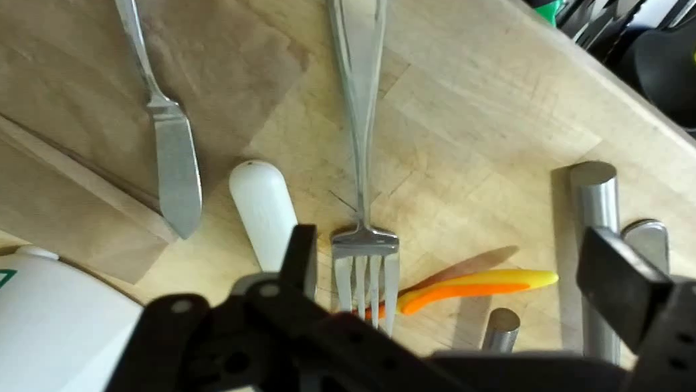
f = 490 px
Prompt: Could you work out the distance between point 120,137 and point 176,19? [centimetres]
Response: About 7.5 centimetres.

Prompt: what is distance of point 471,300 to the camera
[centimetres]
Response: Approximately 32.9 centimetres.

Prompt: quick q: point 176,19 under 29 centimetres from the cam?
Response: Yes

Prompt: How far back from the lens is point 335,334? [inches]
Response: I'd estimate 3.6 inches.

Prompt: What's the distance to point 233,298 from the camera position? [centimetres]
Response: That's 12.1 centimetres.

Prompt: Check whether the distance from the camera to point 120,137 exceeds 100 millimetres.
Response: Yes

